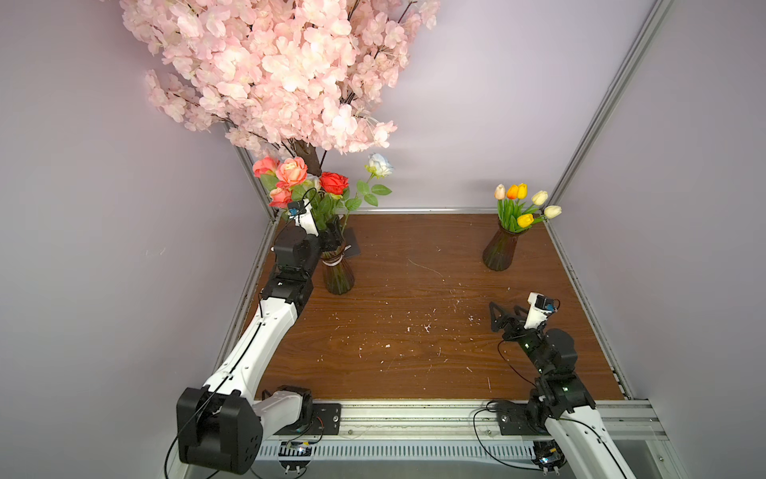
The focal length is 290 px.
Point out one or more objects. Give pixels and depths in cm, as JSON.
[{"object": "white tulip", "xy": [551, 210], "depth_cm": 83.1}]
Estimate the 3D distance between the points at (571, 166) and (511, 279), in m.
0.471
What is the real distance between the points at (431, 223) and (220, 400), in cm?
93.7
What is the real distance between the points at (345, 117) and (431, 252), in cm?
73.5
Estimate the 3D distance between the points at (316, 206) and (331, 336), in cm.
41.5
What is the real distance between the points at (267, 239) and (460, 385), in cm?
91.2
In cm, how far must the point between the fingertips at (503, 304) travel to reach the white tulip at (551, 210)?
30.3
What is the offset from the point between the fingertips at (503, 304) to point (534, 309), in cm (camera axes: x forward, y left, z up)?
-10.2, -3.8, 1.3
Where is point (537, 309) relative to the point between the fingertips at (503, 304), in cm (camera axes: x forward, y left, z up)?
-10.9, -4.2, 1.5
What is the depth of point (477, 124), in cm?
138.3
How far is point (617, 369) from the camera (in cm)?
87.0
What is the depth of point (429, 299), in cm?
97.4
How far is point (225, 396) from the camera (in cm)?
40.5
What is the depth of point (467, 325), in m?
0.912
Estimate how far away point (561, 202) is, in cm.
117.9
